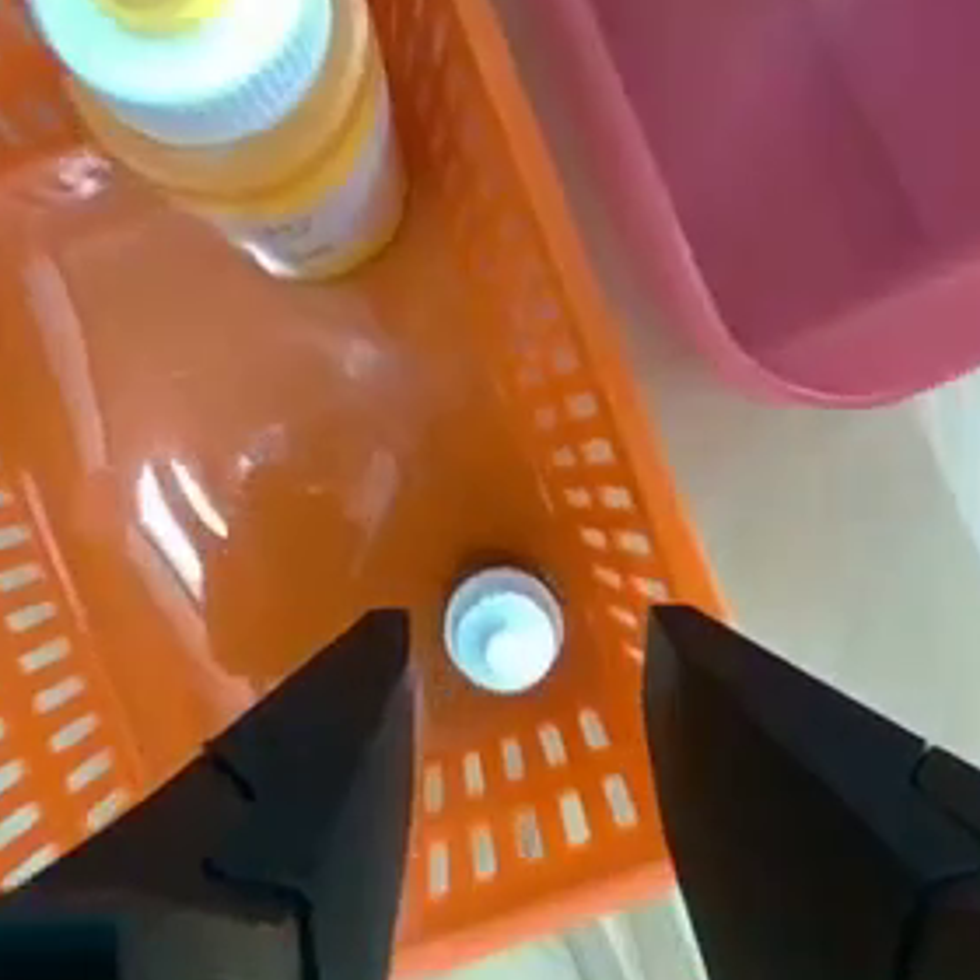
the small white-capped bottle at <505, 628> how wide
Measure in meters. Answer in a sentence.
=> The span of the small white-capped bottle at <505, 628> from edge to edge is 0.02 m.
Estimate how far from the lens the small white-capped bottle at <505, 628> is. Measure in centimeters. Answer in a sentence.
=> Seen from the camera, the small white-capped bottle at <505, 628> lies at a depth of 16 cm.
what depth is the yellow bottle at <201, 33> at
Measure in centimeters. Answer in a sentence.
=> The yellow bottle at <201, 33> appears at a camera distance of 11 cm.
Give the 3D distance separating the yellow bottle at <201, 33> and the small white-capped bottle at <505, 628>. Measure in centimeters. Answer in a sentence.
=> The distance from the yellow bottle at <201, 33> to the small white-capped bottle at <505, 628> is 9 cm.
